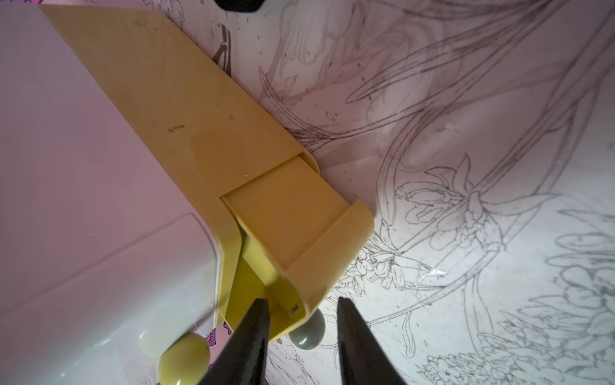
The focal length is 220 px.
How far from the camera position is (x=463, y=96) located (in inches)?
3.06

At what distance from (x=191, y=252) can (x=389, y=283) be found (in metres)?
0.12

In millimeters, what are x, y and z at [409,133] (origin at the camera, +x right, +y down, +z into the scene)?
(47, -22, 95)

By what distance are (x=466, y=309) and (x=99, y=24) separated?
0.27m

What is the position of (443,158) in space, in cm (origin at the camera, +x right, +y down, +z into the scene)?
(5.9, -1.2, 9.0)

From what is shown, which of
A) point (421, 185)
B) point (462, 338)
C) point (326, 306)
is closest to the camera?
point (421, 185)

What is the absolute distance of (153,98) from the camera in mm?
118

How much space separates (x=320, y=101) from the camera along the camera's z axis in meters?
0.12

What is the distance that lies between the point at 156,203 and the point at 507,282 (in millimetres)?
151

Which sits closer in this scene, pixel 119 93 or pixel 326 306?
pixel 119 93

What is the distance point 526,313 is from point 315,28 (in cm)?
15.3

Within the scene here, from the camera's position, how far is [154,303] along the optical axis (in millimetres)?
77

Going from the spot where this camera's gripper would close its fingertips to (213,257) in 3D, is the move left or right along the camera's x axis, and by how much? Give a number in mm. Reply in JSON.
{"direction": "left", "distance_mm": 37}

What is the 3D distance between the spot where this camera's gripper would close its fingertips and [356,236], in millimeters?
42

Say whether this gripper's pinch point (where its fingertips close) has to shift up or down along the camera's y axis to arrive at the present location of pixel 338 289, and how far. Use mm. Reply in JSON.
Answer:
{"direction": "down", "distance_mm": 28}

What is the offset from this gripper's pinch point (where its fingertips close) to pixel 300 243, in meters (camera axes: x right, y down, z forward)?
(-0.001, -0.027, 0.003)

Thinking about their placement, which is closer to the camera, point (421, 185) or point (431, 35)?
point (431, 35)

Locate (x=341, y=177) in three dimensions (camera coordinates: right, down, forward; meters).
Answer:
(0.024, -0.006, 0.130)

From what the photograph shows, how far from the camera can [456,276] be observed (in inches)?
4.26

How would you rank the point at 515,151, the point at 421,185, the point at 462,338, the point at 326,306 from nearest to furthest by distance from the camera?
the point at 515,151, the point at 421,185, the point at 462,338, the point at 326,306

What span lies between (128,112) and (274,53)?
8.2 cm

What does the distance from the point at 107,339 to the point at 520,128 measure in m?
0.15

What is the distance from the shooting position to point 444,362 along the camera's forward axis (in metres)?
0.14

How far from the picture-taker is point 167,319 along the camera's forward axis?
97mm

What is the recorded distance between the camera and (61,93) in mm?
101

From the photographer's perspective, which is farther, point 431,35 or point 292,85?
point 292,85

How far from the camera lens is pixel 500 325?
0.10 metres
